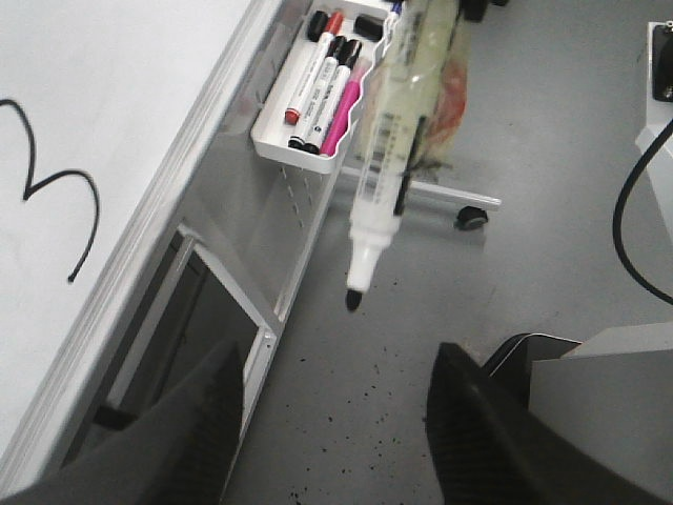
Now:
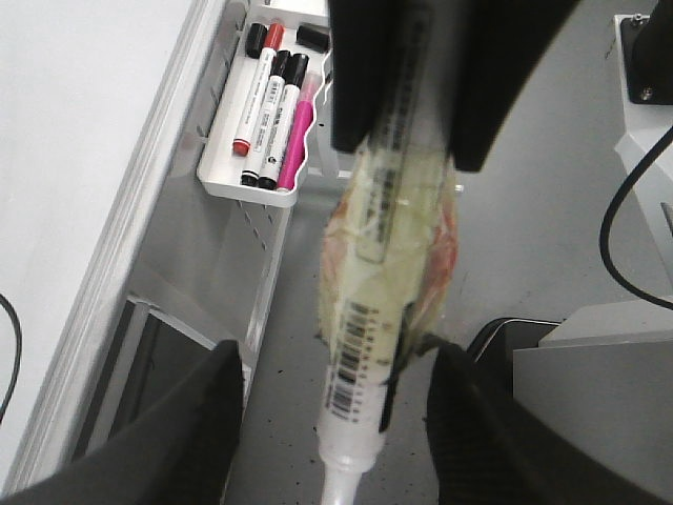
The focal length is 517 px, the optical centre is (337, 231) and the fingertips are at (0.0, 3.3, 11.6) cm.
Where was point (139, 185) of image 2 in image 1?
[205, 113]
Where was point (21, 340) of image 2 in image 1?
[99, 210]
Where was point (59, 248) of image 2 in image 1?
[136, 149]
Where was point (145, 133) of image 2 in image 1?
[215, 72]
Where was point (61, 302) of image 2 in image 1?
[134, 189]
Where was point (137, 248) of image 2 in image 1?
[196, 165]
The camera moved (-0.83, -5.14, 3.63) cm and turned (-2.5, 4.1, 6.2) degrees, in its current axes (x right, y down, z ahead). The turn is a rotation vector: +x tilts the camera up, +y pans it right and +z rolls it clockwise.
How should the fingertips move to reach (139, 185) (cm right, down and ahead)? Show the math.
Match in image 1: (205, 113)
Lens distortion: small
With the camera's turn undone = (205, 113) rotated by (2.5, -4.1, -6.2) degrees = (149, 104)
Disparity in y = 104 - 185 = -81 px
Pixels from centre = 104 - 231 = -127 px
Depth = (focal length * move down - pixels from centre * move ahead) / disparity = (517 * (-5.14) - (-127) * 3.63) / (-81) = (-2657.38 - (-461.01)) / (-81) = -2196.37 / (-81) = 27.1 cm
Right of the camera = (x - centre x) * depth / focal length = (139 - 337) * 27.1 / 517 = -10.4 cm
Down from the camera = (y - centre y) * depth / focal length = (185 - 231) * 27.1 / 517 = -2.4 cm
From the fingertips = (right, down, depth) - fingertips = (-10.4, -2.4, 27.1) - (0.0, 3.3, 11.6) = (-10.4, -5.7, 15.5) cm
Is that point where the fingertips would close? no
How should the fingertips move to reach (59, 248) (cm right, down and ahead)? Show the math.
Match in image 1: (136, 149)
Lens distortion: small
With the camera's turn undone = (136, 149) rotated by (2.5, -4.1, -6.2) degrees = (81, 148)
Disparity in y = 148 - 248 = -100 px
Pixels from centre = 148 - 231 = -83 px
Depth = (focal length * move down - pixels from centre * move ahead) / disparity = (517 * (-5.14) - (-83) * 3.63) / (-100) = (-2657.38 - (-301.29)) / (-100) = -2356.09 / (-100) = 23.6 cm
Right of the camera: about -12.5 cm
Down from the camera: about 0.8 cm
From the fingertips = (right, down, depth) - fingertips = (-12.5, 0.8, 23.6) - (0.0, 3.3, 11.6) = (-12.5, -2.5, 12.0) cm
Is that point where the fingertips would close? no
